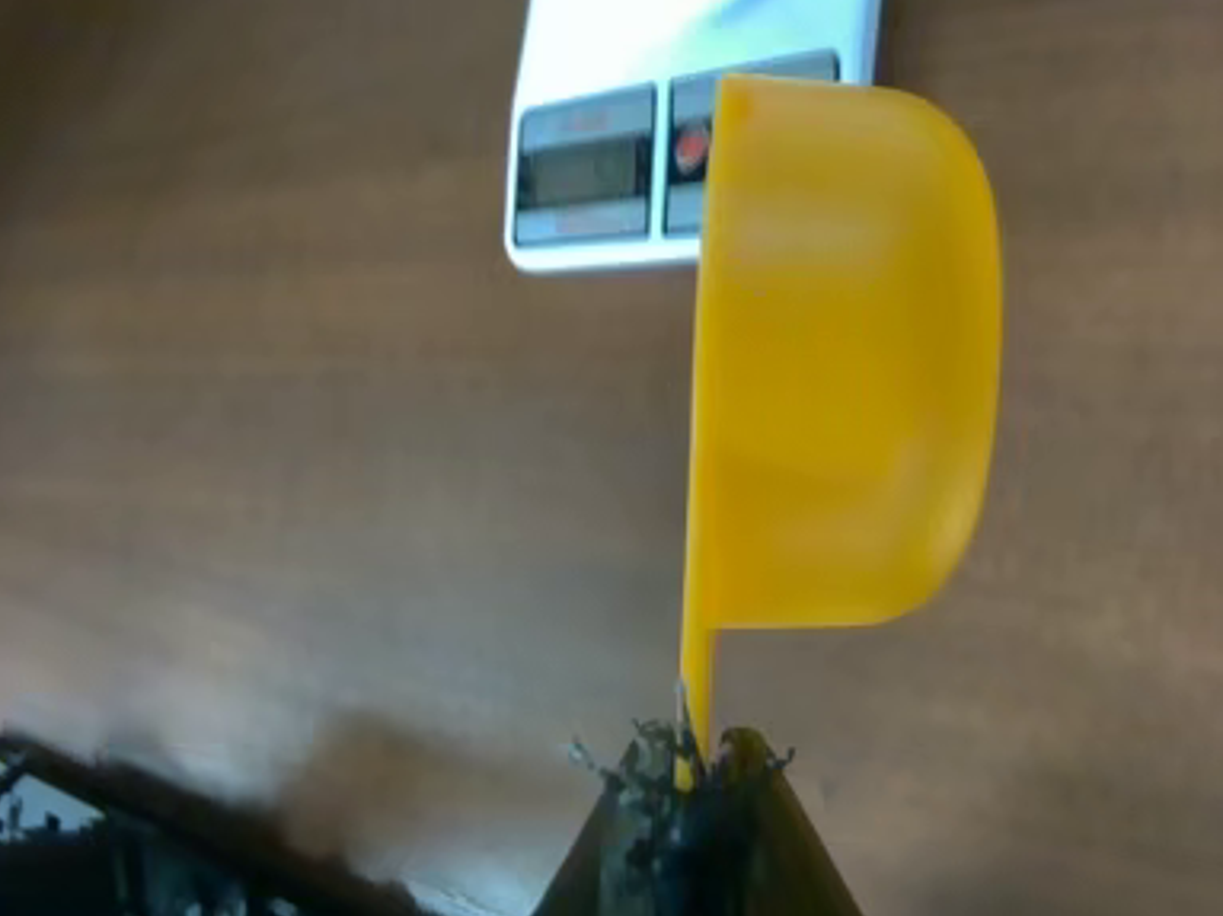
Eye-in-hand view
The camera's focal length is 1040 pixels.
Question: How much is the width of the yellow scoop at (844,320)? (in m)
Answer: 0.03 meters.

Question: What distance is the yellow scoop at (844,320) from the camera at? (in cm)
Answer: 11 centimeters.

